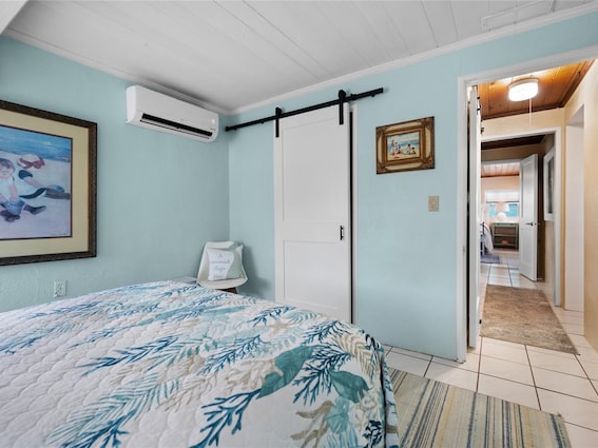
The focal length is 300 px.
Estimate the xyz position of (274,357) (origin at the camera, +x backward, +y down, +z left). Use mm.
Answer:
(-883, 399, 72)

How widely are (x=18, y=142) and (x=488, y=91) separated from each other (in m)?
4.23

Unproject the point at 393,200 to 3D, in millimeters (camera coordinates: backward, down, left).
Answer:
(-2470, -194, -794)

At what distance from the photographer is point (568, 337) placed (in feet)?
8.60

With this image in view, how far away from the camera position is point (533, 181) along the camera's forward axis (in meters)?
4.73

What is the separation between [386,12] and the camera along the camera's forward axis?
1840 mm

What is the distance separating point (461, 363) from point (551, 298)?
2.52 metres

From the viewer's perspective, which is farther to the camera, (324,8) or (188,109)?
(188,109)

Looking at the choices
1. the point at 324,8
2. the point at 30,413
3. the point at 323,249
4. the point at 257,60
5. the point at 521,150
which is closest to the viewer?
the point at 30,413

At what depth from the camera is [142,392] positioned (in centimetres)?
72

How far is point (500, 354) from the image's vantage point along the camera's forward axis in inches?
92.6

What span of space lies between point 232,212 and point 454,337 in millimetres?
2574

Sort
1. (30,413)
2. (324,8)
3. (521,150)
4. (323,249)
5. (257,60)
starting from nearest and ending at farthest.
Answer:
(30,413) < (324,8) < (257,60) < (323,249) < (521,150)

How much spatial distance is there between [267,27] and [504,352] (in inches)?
120

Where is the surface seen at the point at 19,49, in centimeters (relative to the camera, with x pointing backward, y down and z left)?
(-200, -118, 188)

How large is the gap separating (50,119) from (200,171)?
4.34ft

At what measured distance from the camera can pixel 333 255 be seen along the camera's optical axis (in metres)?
2.78

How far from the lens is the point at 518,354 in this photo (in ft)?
7.70

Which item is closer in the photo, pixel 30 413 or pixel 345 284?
pixel 30 413

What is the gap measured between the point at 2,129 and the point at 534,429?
11.8 feet

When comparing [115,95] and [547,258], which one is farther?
[547,258]

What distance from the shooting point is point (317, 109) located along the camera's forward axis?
9.22 ft

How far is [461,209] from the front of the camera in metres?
2.19
